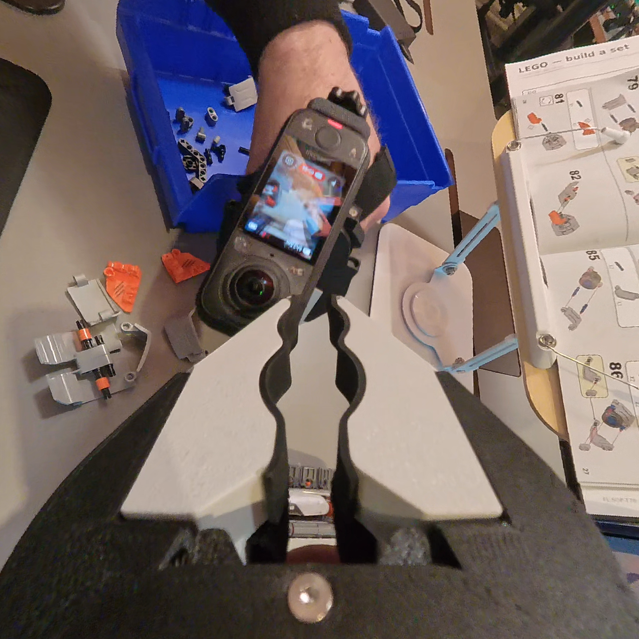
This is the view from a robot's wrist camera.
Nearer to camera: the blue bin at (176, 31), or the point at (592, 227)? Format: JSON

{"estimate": "point at (592, 227)"}

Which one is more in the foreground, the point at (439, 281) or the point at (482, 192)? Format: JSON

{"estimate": "point at (439, 281)"}

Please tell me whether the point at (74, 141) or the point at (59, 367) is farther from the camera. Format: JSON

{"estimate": "point at (74, 141)"}

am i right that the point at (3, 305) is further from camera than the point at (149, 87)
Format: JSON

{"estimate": false}

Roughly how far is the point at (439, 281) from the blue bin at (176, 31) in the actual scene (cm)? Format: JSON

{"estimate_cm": 40.1}

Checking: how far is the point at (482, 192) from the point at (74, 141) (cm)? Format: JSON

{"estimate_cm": 58.7}

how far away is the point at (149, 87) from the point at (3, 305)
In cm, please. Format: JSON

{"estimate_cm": 21.6}

